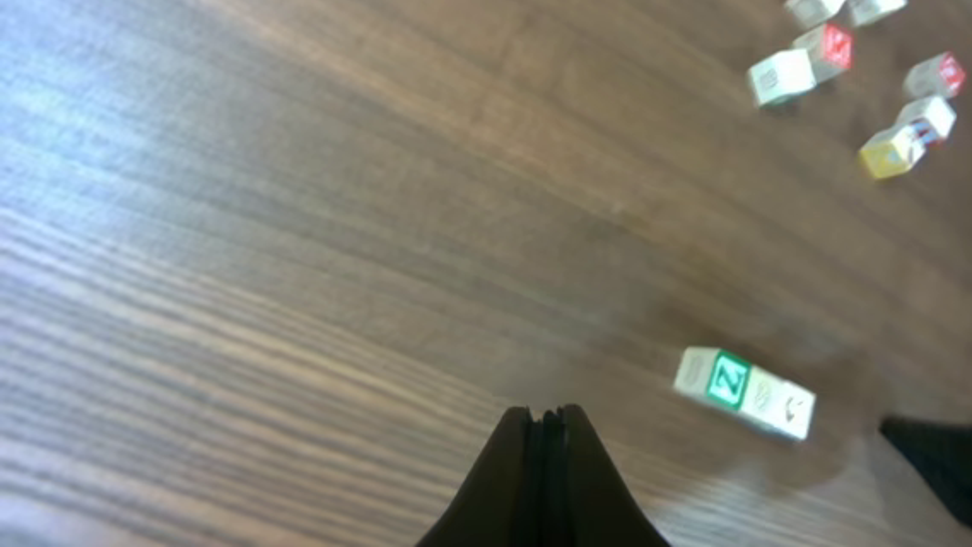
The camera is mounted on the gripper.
| the pale cube located at (779, 77) fingertip range | 14.7 inches |
